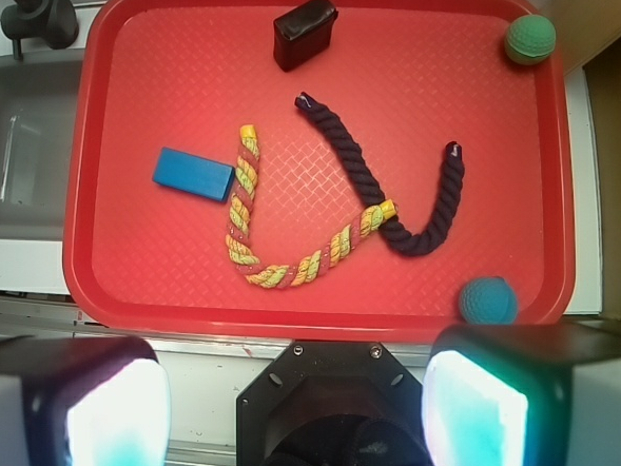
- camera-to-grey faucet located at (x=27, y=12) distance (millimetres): 252
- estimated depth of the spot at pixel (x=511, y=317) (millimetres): 258
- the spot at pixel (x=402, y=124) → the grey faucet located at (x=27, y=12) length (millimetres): 332
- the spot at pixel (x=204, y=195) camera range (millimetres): 266
